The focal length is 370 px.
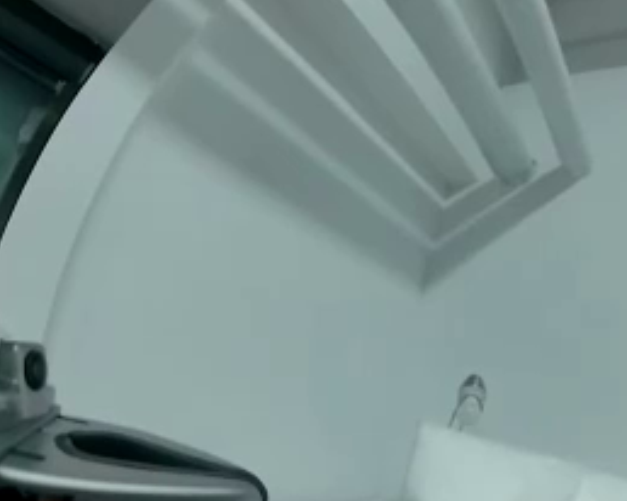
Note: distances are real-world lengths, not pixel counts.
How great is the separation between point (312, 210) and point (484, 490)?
0.93m

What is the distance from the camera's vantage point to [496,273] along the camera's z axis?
1.03 m

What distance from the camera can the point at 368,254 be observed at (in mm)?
1098

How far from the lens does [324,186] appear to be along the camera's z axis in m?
1.03

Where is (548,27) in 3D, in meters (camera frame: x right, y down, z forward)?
(0.463, -0.534, 0.680)

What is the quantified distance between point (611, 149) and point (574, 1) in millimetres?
1316

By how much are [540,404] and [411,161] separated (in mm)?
896

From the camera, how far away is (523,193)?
1092 mm

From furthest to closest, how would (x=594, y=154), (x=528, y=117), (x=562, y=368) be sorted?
1. (x=528, y=117)
2. (x=594, y=154)
3. (x=562, y=368)

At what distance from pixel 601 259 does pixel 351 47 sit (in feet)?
2.96

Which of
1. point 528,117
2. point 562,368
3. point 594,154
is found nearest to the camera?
point 562,368

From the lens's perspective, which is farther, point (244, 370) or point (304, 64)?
point (304, 64)

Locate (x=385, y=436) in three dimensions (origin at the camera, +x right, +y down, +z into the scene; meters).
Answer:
(0.188, 0.560, 1.021)

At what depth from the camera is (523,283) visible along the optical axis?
94.5 centimetres

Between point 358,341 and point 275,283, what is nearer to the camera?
point 275,283

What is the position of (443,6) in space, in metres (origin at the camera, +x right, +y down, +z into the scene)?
(0.242, -0.566, 0.763)

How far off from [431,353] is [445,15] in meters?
0.93

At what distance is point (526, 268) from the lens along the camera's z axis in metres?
0.96

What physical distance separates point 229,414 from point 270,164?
577mm

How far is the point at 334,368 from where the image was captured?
3.163 feet

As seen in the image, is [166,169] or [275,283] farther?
[275,283]

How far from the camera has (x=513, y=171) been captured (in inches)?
43.20

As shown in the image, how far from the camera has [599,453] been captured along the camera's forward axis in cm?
57.7
